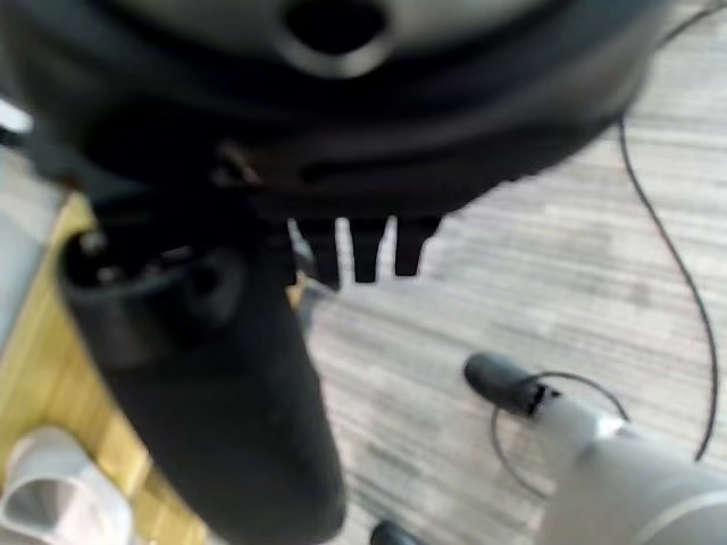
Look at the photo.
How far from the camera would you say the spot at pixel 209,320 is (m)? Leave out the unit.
0.084

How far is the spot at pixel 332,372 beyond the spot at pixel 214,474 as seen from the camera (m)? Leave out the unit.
0.541

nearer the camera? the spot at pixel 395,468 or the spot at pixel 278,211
spot at pixel 278,211

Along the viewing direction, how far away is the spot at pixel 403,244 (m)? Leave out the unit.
0.135

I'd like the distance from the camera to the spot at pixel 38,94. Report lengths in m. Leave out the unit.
0.061

